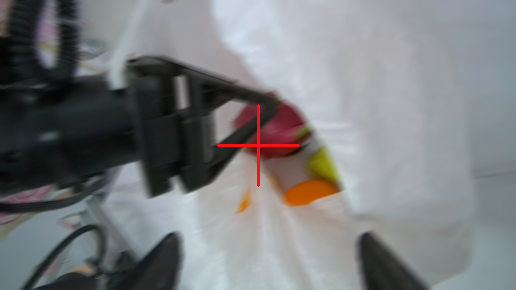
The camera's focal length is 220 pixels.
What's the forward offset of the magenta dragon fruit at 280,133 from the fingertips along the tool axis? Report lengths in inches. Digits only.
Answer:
7.0
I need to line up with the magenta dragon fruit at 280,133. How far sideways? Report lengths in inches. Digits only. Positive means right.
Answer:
0.8
